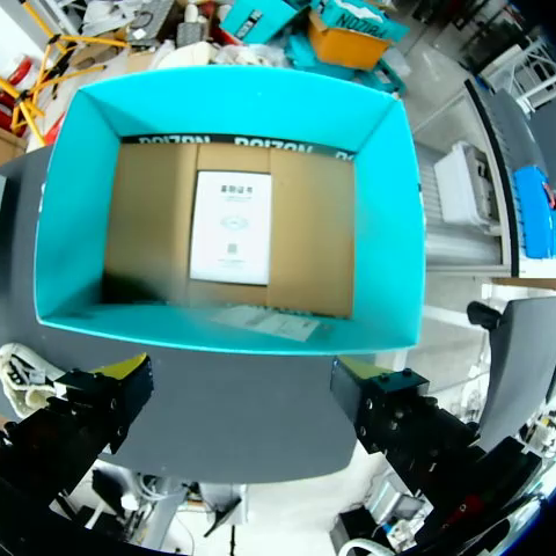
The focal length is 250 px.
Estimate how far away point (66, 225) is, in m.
0.236
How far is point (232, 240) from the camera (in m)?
0.346
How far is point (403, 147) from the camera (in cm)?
21.1
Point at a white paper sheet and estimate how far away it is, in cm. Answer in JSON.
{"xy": [233, 226], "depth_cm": 34.5}
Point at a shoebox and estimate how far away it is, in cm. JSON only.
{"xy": [221, 330], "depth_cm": 23.5}
